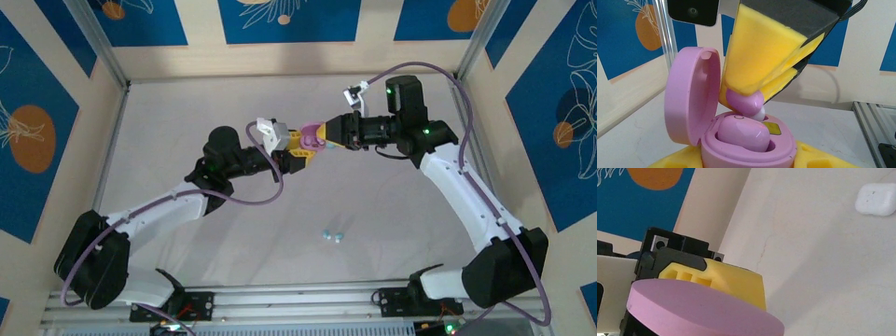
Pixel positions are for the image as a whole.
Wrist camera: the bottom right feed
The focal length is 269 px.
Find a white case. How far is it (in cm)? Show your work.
Pixel: (877, 198)
Edges: (879, 183), (879, 216)
Span in pixels = 216 - 183 = 33 px
True span ≈ 4.6 cm
Depth = focal length × true span / span in pixels = 269 × 4.6 / 33 = 37.5 cm
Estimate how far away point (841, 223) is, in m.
0.429
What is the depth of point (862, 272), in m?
0.380
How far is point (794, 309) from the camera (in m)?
0.474
